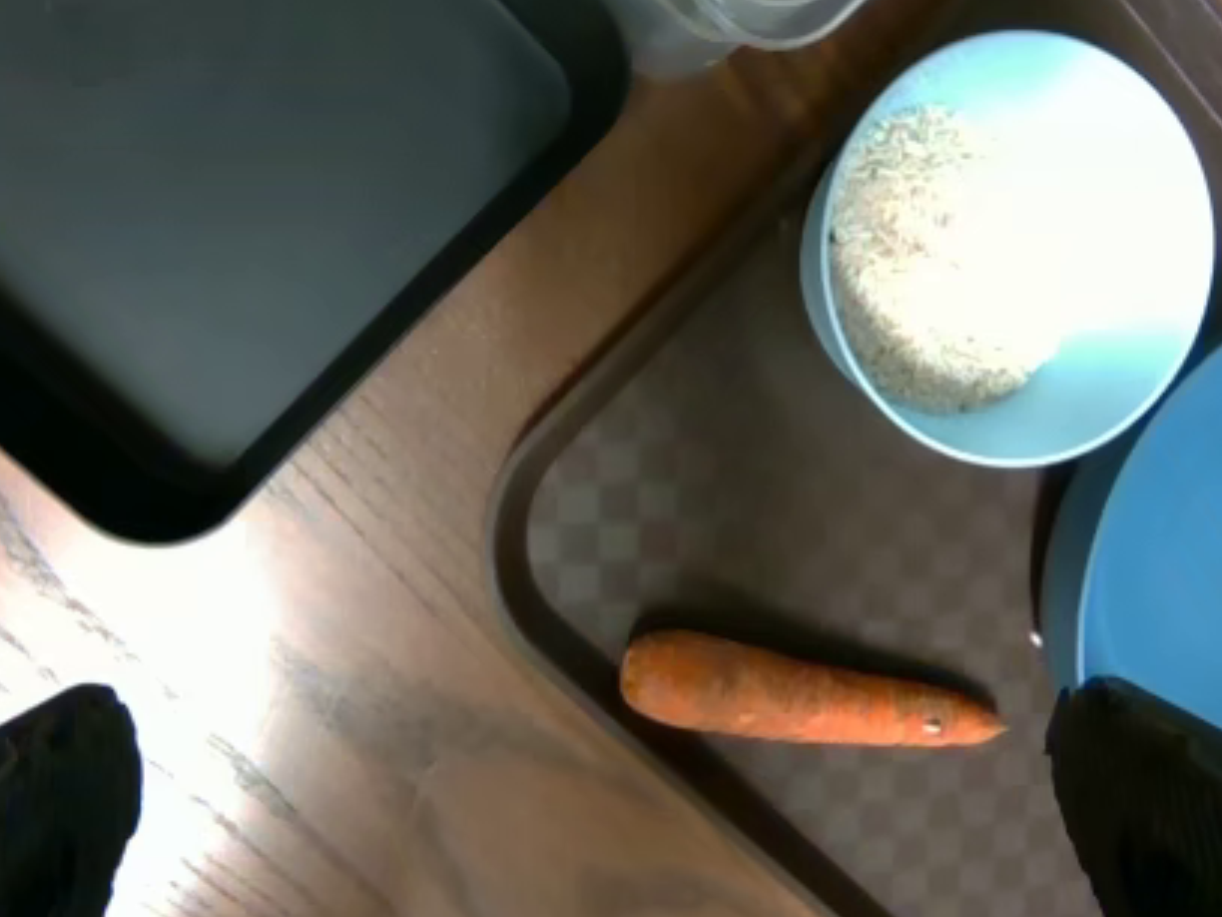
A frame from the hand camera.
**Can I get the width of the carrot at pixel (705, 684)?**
0.9 inches

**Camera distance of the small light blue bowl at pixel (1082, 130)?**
11.3 inches

